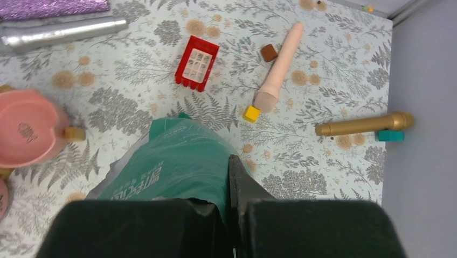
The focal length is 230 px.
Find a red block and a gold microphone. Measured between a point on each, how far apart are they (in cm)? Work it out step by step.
Red block: pixel (197, 63), depth ~ 50.3 cm
Gold microphone: pixel (366, 124), depth ~ 52.7 cm
Difference across the image ~ 40.4 cm
Depth difference = 52.7 - 50.3 = 2.4 cm
Distance = sqrt(difference across the image**2 + depth difference**2) = sqrt(40.4**2 + 2.4**2) = 40.5 cm
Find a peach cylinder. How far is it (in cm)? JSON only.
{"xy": [277, 70], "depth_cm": 50.2}
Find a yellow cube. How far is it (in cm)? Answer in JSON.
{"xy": [250, 113], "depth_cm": 48.4}
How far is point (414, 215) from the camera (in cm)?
49.6
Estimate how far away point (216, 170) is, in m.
0.11
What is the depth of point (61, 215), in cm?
3.4
